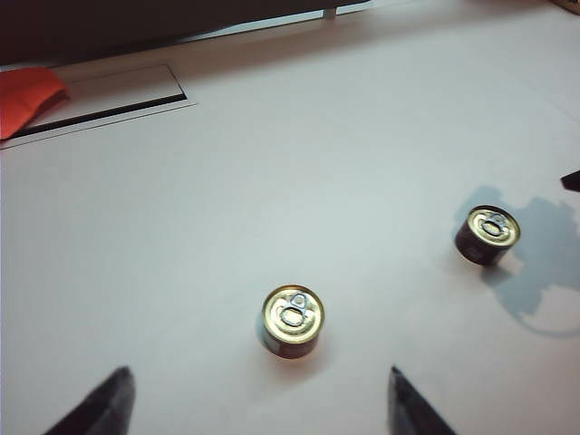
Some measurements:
The distance from the camera to the can near <488, 233> comes out to 42.5 centimetres.
The can near <488, 233> is approximately 6.5 centimetres in width.
